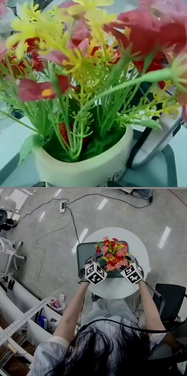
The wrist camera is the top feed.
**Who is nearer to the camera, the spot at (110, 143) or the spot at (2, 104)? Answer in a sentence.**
The spot at (110, 143) sits closer.

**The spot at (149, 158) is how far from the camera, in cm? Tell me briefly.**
Maybe 11 cm.

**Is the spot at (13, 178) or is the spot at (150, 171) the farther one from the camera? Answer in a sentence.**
The spot at (150, 171) is the more distant one.

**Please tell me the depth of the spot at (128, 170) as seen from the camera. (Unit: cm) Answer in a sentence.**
The camera is 14 cm from the spot at (128, 170).

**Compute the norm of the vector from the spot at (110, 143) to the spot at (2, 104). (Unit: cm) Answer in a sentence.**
I get 117 cm.

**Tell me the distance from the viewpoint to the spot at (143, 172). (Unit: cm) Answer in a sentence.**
That's 14 cm.

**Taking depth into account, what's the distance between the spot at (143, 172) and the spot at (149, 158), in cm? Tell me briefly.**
6 cm

